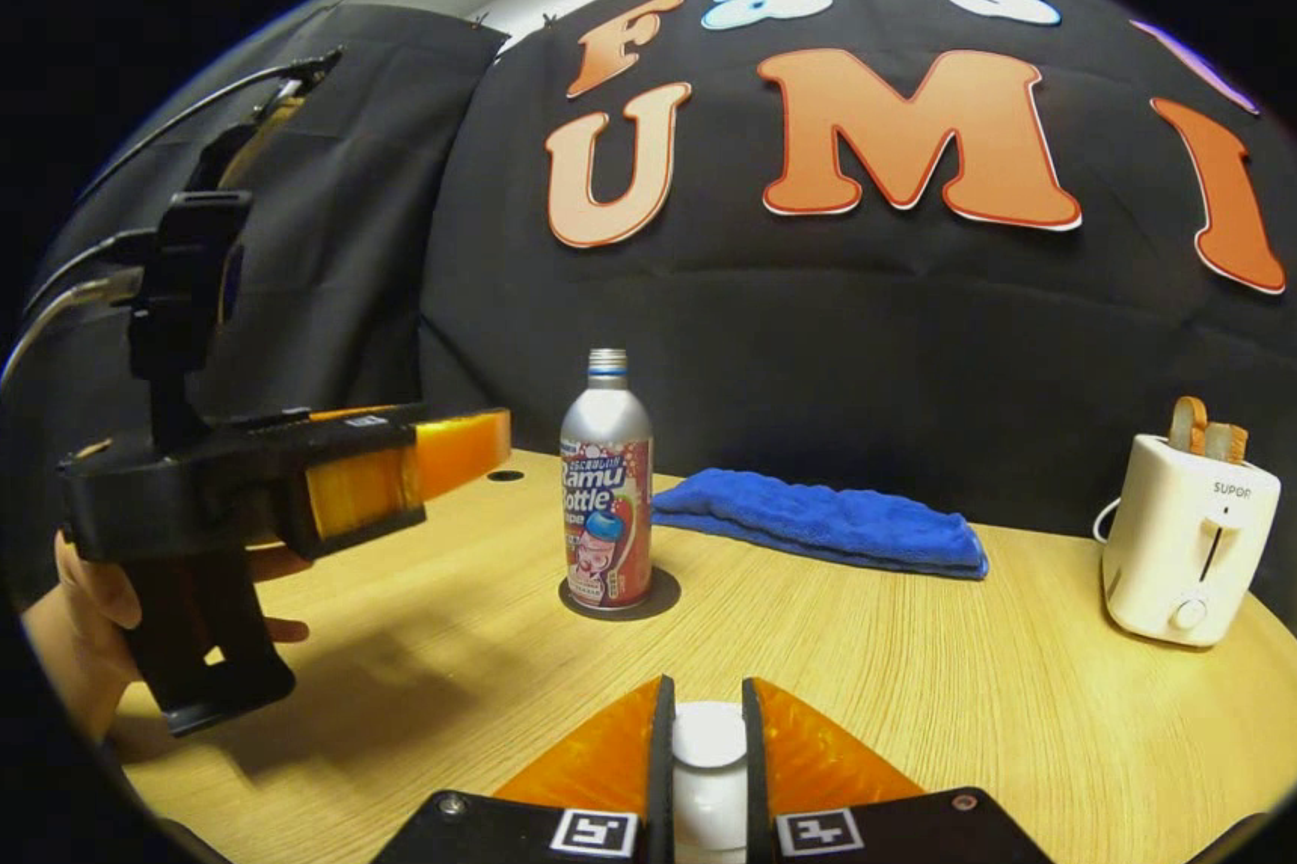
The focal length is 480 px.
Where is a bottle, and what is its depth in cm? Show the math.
Position in the image: (607, 502)
Edge pixels: (561, 480), (650, 480)
Size in the image = 650 − 561 = 89 px
Physical size ≈ 5.8 cm
Depth = focal length × physical size ÷ size in the image = 480 × 5.8 ÷ 89 = 31.3 cm
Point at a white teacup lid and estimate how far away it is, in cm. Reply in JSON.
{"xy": [709, 745], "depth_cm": 11.0}
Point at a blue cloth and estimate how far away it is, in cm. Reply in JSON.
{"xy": [819, 520], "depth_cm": 44.7}
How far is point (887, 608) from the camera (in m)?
0.331
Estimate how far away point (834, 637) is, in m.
0.295
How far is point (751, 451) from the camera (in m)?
0.612
